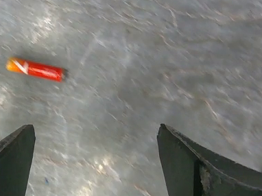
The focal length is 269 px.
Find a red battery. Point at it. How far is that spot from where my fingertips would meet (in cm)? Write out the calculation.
Where the fingertips would meet: pixel (94, 131), depth ≈ 14.9 cm
Red battery: pixel (35, 68), depth ≈ 20.0 cm
Forward = object depth - fingertip depth = 20.0 - 14.9 = 5.1 cm
Right of the fingertips ≈ -4.5 cm
Down from the fingertips ≈ -4.0 cm
Distance = √(forward² + right² + down²) = √(5.1² + (-4.5)² + (-4.0)²) = 7.9 cm
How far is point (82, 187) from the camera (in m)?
0.224
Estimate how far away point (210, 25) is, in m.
0.192
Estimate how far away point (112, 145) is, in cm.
21.5
